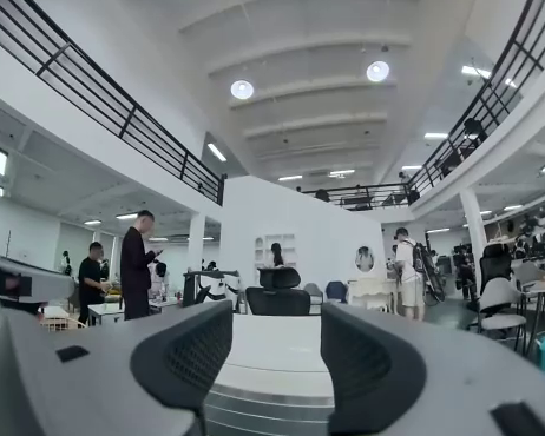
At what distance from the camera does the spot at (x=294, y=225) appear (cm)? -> 430.5
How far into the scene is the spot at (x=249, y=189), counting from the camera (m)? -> 4.972
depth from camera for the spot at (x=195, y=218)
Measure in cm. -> 402.4
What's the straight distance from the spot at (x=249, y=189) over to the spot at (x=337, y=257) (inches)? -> 116.8
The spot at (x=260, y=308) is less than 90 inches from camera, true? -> yes
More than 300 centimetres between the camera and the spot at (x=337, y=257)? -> yes
